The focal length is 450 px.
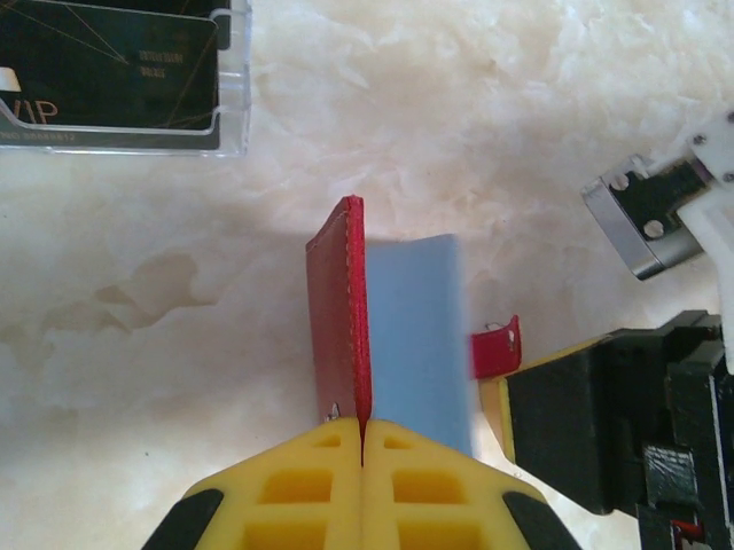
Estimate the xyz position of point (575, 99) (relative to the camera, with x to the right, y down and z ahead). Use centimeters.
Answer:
(13.4, -11.2, 27.9)

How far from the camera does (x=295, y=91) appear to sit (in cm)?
22.1

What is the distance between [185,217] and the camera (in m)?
0.193

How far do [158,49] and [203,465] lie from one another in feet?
0.520

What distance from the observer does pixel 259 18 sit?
223 mm

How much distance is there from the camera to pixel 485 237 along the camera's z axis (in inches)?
9.36

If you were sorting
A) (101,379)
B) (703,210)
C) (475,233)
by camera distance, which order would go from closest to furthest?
(703,210) < (101,379) < (475,233)

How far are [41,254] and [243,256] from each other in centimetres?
7.7

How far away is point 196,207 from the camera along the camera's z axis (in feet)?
0.642

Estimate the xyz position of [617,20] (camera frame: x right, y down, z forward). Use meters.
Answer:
(0.177, -0.178, 0.306)

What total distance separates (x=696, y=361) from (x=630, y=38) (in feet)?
0.897

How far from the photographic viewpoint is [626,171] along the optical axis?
151 mm

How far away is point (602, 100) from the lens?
11.25 inches

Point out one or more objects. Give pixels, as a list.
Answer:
- clear tray (235, 115)

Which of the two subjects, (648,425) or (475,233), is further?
(475,233)

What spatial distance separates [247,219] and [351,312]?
0.394 ft

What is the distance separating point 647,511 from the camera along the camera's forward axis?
133 millimetres

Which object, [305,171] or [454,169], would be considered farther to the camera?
[454,169]
